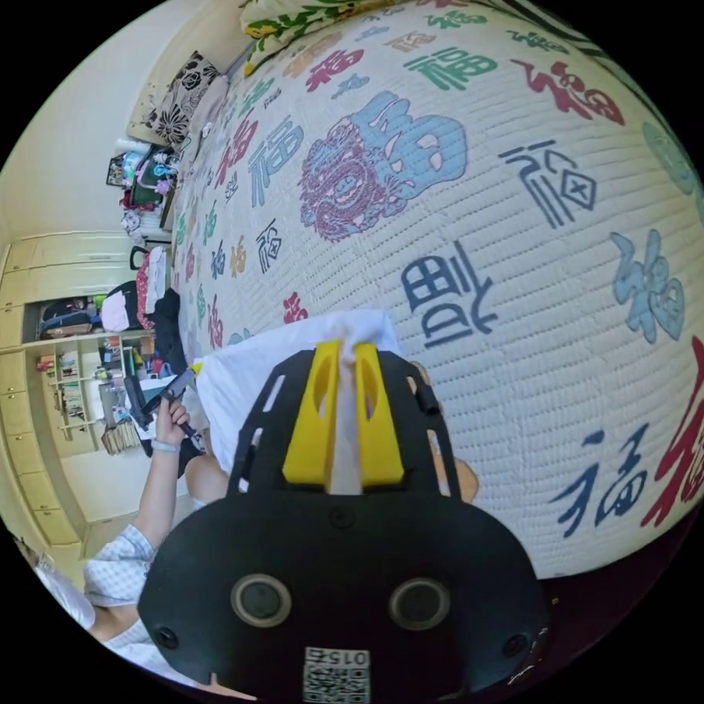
Now find how far the surface at [264, 183] is from the surface at [313, 463]. In cm, please.

The straight-line distance between the surface at [313, 463] and the surface at [264, 183] is 34.9 centimetres.

Now find how far the surface at [488, 209] is from the surface at [430, 262]. In cm, please.

The straight-line distance between the surface at [430, 262] and the surface at [488, 209] is 5.7 centimetres.

Now find how far the surface at [516, 250] is from the surface at [220, 292]. In cm, please.

The straight-line distance between the surface at [220, 292] and the surface at [516, 250] is 43.2 centimetres.

From where the camera is, is the surface at [520, 229] the more distant one compared to the surface at [313, 463]? (yes/no)

yes

How far is the surface at [488, 209] from where the picture was taken? In cm, please.

The camera sees the surface at [488, 209] at a depth of 10.9 centimetres.

What distance is the surface at [264, 183] from the camera at? In cm, please.

Measured from the camera, the surface at [264, 183] is 24.2 centimetres away.

